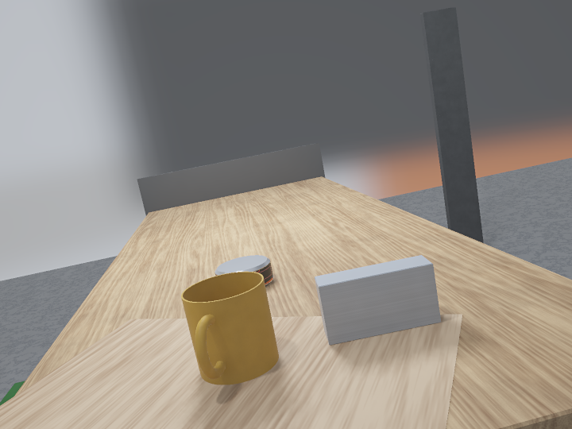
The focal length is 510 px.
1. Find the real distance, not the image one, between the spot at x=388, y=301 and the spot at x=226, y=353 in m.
0.171
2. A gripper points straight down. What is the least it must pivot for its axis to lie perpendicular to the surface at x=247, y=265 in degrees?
1
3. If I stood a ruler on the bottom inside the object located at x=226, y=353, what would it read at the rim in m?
0.078
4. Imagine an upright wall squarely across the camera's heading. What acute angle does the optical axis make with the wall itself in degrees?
79
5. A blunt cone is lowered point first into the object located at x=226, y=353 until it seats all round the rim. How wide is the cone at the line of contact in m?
0.080
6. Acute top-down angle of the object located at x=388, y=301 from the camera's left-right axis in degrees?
4
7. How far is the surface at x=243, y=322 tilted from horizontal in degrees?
90
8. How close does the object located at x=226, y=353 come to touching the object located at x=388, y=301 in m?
0.052
